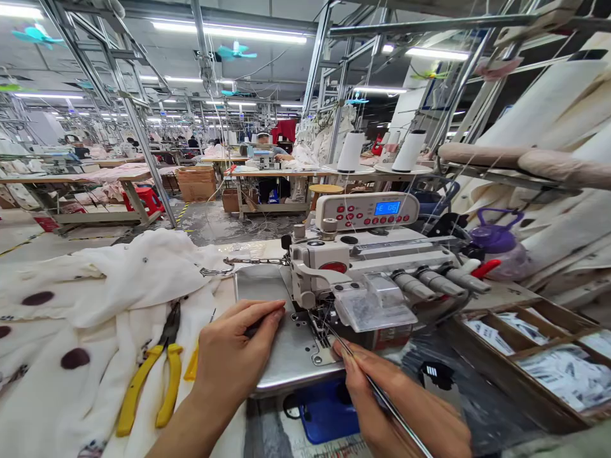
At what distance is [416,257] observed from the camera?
267 mm

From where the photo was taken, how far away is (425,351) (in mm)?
334

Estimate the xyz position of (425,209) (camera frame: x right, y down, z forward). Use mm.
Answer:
(252, -56, 470)

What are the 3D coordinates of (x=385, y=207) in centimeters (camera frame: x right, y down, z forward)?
(11.1, -4.1, 30.2)

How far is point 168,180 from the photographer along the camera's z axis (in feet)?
10.814

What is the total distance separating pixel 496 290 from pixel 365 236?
1.351 feet

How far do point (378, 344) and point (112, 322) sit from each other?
1.256 feet

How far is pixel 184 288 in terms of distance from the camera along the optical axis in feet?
1.132

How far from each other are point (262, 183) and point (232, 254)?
6.466 ft

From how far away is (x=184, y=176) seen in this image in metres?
2.857

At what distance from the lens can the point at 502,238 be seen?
17.49 inches

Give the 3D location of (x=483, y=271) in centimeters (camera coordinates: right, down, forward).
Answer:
(21.5, 6.9, 28.0)

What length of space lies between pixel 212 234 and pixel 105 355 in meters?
1.959

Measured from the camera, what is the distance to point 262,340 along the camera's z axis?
200 mm

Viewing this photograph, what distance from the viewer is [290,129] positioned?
3.042 meters

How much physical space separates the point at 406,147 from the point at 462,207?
1.170 ft

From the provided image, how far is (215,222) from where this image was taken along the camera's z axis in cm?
229.7
